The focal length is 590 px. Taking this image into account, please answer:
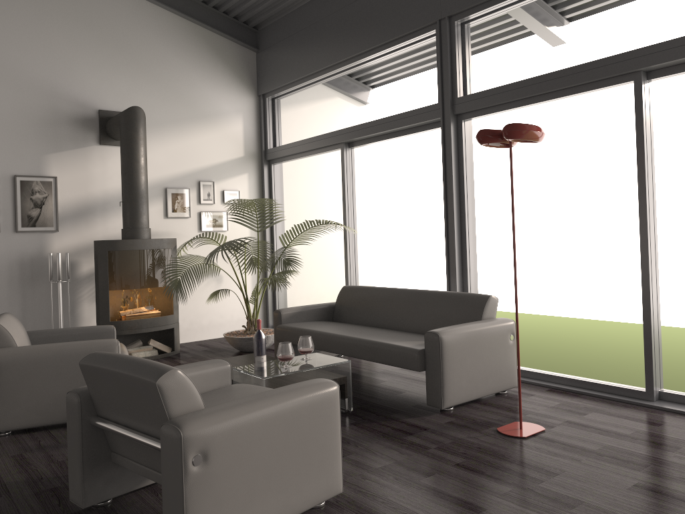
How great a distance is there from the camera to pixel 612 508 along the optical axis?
248cm

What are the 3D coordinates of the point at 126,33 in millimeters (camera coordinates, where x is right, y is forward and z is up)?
(-2451, 6713, 2274)

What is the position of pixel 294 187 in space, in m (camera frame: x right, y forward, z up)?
(-0.66, 8.05, 0.63)

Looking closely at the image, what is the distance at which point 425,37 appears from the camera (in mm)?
5599

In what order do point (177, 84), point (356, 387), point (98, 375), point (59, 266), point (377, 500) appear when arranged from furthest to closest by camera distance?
point (177, 84) → point (59, 266) → point (356, 387) → point (377, 500) → point (98, 375)

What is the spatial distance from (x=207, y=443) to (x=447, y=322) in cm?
281

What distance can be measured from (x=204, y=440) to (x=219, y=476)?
0.16m

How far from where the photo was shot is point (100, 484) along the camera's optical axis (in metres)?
2.64

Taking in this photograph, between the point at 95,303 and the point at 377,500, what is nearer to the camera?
the point at 377,500

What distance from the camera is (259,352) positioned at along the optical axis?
13.6 ft

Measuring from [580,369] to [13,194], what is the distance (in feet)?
18.4

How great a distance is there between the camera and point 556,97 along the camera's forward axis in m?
4.44

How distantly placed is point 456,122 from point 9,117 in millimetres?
4423

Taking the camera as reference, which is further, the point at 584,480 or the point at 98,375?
the point at 584,480

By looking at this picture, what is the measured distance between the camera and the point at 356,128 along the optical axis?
20.4 feet

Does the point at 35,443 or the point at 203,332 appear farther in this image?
the point at 203,332

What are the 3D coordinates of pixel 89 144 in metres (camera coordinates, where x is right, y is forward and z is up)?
(-2.75, 6.44, 0.97)

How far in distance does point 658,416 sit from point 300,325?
9.22 ft

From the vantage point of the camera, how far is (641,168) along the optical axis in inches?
156

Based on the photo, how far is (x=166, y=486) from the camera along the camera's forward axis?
6.91 ft

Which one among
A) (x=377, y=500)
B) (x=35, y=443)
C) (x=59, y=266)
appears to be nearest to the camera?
(x=377, y=500)

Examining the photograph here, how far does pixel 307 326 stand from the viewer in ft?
16.9

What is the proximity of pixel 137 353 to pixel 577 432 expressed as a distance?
169 inches
